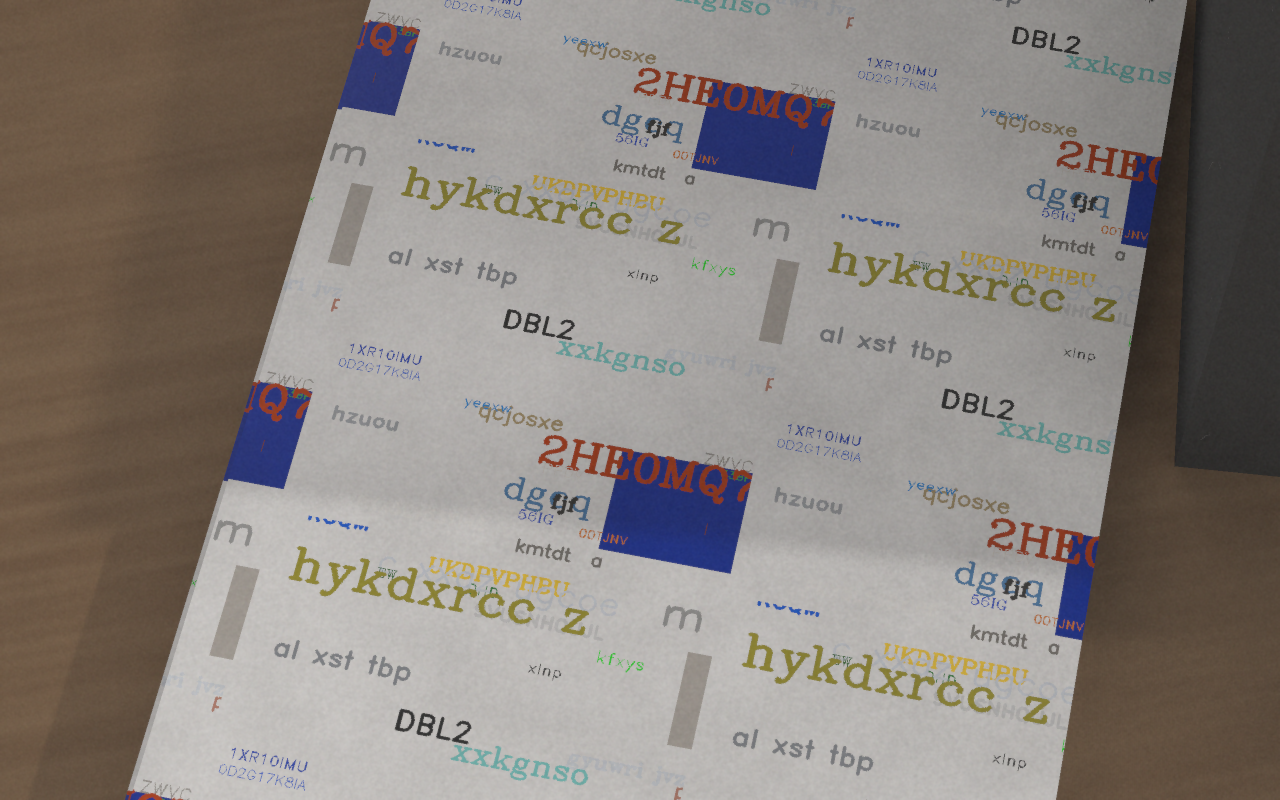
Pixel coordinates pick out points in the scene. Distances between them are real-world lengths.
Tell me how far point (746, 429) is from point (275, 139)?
0.338ft

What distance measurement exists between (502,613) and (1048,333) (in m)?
0.100

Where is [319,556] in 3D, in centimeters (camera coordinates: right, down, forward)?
(-5.0, 2.4, 51.7)

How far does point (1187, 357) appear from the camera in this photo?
534 millimetres

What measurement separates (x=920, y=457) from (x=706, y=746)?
2.36 inches

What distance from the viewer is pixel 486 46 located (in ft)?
1.845

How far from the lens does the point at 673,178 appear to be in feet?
1.803

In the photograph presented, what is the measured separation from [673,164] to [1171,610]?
0.361 feet

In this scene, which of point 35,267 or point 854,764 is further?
point 35,267

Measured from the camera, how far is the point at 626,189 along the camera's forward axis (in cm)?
54.8

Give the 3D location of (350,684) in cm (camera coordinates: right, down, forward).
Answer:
(-4.4, 4.4, 50.6)

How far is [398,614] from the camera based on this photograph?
512 millimetres

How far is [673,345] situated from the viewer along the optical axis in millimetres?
534

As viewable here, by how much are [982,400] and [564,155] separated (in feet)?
0.269

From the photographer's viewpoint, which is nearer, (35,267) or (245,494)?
(245,494)

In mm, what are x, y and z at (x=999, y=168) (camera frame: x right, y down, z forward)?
(60, -38, 550)

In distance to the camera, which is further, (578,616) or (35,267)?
(35,267)

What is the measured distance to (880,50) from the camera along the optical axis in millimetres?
561

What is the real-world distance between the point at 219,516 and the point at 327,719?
1.55 inches

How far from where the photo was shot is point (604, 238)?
0.544 meters

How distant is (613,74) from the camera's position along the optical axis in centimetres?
55.9
